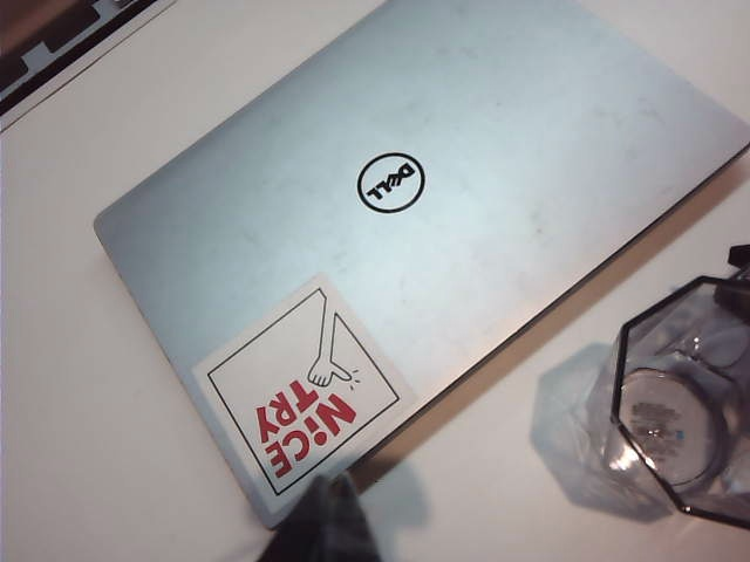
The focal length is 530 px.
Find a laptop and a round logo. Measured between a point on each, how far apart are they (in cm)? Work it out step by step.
Laptop: at (349, 242), depth ≈ 30.2 cm
Round logo: at (391, 180), depth ≈ 31.1 cm
Difference across the image ≈ 4.4 cm
Depth difference = 31.1 − 30.2 = 0.9 cm
Straight-line distance = √(difference across the image² + depth difference²) = √(4.4² + 0.9²) = 4.5 cm
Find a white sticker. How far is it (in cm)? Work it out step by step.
Position in the image: (302, 391)
Opposite edges: (231, 448), (373, 341)
Size in pixels = √((373 − 231)² + (448 − 341)²) = 178 px
Real size ≈ 9.1 cm
Distance = focal length × real size ÷ size in pixels = 530 × 9.1 ÷ 178 = 27.1 cm
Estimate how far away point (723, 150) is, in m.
0.280
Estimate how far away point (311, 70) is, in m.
0.350
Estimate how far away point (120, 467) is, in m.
0.304
